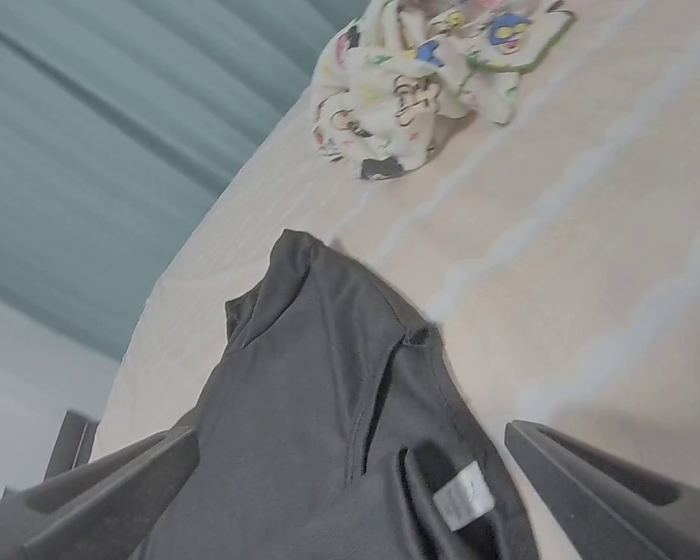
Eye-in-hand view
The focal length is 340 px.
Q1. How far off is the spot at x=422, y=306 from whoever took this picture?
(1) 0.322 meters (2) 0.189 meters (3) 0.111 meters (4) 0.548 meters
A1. 2

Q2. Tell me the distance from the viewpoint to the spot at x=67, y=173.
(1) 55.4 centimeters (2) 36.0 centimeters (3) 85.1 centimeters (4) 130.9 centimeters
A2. 4

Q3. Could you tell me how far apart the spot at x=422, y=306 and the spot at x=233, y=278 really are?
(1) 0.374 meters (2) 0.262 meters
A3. 1

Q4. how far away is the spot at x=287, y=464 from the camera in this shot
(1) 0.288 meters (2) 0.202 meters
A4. 2

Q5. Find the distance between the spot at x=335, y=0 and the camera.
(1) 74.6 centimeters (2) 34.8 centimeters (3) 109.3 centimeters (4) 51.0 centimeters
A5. 3

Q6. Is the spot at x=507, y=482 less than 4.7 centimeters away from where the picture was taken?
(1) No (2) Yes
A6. 1

